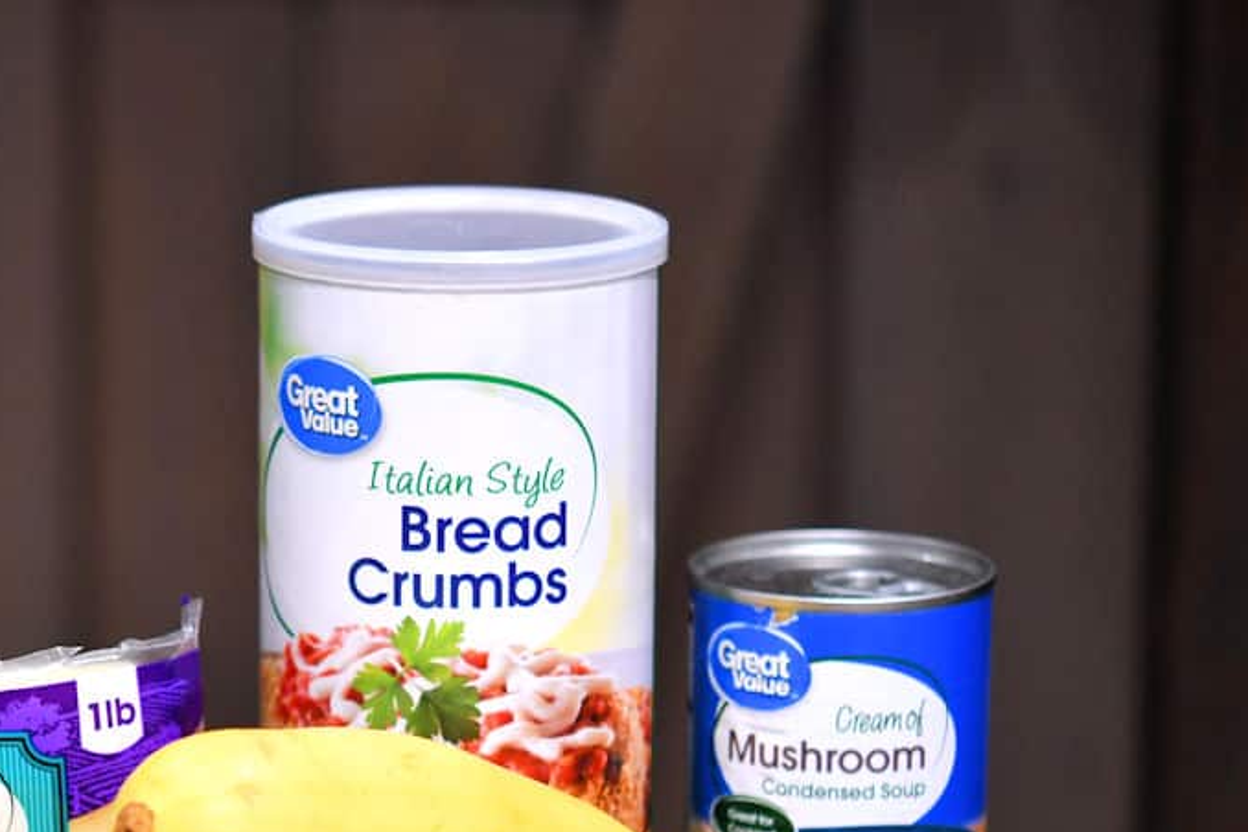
What's the camera's distance to the plastic lid on canister? In centimeters, please. 95.5 cm
what length is the plastic lid on canister
In centimeters, please. 9.3 cm
